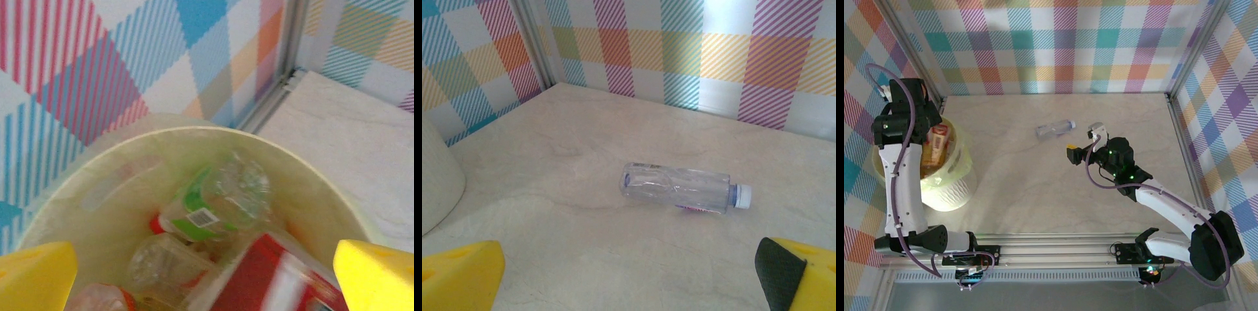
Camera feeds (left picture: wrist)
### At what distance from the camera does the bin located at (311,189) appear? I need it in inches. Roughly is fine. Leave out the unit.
8

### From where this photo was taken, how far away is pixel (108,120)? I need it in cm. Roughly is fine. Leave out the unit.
29

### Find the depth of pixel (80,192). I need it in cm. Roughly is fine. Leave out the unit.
22

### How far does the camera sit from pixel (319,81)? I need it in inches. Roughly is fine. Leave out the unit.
23

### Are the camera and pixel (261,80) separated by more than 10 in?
yes

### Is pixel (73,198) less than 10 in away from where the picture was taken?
yes

